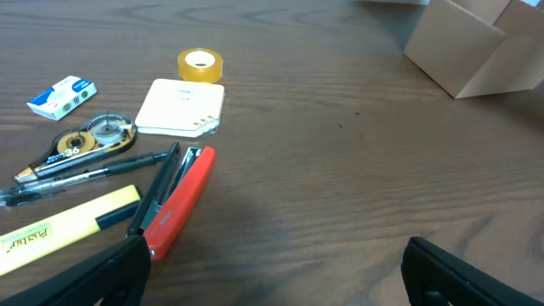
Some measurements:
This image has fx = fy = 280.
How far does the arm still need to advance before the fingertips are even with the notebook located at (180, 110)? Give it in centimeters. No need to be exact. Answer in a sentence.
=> Measured along the approach axis, the fingertips are short of the notebook located at (180, 110) by 21 centimeters.
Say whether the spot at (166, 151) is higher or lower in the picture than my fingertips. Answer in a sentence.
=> The spot at (166, 151) is higher in the picture.
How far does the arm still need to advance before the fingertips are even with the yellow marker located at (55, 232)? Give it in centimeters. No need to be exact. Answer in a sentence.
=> Measured along the approach axis, the fingertips are short of the yellow marker located at (55, 232) by 8 centimeters.
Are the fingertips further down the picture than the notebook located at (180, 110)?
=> Yes.
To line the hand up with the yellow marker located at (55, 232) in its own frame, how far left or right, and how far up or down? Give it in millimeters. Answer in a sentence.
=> The sideways and vertical offset from the gripper's axis to the yellow marker located at (55, 232) is 152 millimeters left and 62 millimeters down.
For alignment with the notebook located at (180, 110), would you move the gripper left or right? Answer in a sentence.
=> Compared with the jaws, the notebook located at (180, 110) is off to the left.
